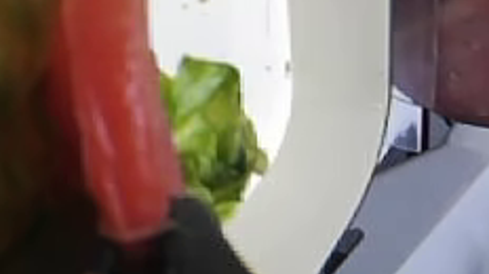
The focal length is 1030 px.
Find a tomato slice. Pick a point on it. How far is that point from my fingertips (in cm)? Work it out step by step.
Where the fingertips would meet: at (137, 270), depth ≈ 12.1 cm
Tomato slice: at (106, 72), depth ≈ 10.8 cm
Ahead = object depth − fingertip depth = 10.8 − 12.1 = -1.3 cm
Right of the fingertips ≈ -0.3 cm
Down from the fingertips ≈ -2.4 cm
Distance = √(ahead² + right² + down²) = √((-1.3)² + (-0.3)² + (-2.4)²) = 2.7 cm
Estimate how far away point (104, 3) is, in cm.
11.0
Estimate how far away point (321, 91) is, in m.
0.277
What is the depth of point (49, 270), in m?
0.097
